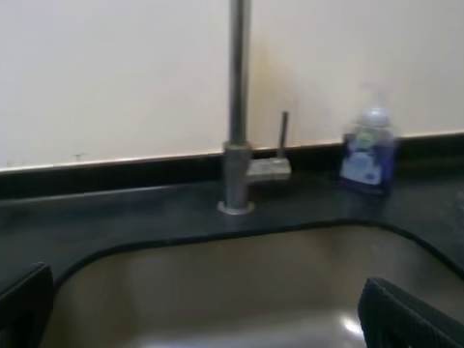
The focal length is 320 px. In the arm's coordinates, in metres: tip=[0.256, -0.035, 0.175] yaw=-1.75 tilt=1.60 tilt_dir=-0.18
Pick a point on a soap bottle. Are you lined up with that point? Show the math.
Soap bottle: pixel (368, 150)
Going straight down, the gripper lands: below the image
Gap right in the image ~ 0.214 m
Gap up in the image ~ 0.346 m
Image right, in the arm's axes = (cos(yaw), sin(yaw)) = (cos(-1.75), sin(-1.75)) = (-0.178, -0.984)
Image up, in the arm's axes = (-sin(yaw), cos(yaw)) = (0.984, -0.178)
Move = gap right * image right + gap up * image up = 0.214 * (-0.178, -0.984) + 0.346 * (0.984, -0.178) = (0.302, -0.272) m
New position = tip + move = (0.256, -0.035) + (0.302, -0.272) = (0.558, -0.307) m
Length of the move = sqrt(0.302**2 + (-0.272)**2) = 0.406 m
Lined up (within 0.02 m)? 0.406 >= 0.02, so no
